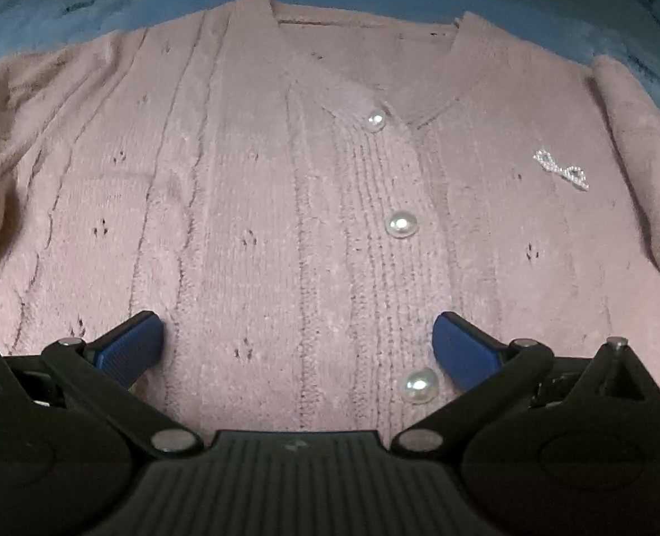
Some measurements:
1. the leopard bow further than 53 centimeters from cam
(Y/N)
I can't answer that: there isn't a leopard bow in the photo.
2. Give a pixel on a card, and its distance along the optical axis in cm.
I can't see the card here.
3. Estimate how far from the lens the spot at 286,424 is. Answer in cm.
About 13.6 centimeters.
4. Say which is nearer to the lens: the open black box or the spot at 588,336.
I don't see the open black box anywhere in the frame.
